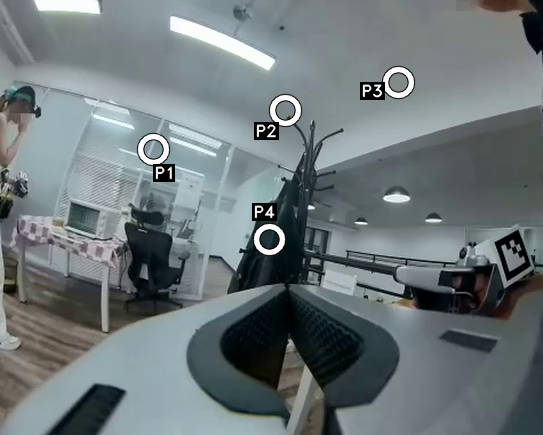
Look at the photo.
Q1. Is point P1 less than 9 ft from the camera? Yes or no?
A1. Yes

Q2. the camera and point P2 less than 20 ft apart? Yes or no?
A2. Yes

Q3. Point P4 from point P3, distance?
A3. Approx. 8 ft

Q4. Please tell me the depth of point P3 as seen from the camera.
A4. Approx. 4 ft

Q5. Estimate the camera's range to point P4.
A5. Approx. 2 ft

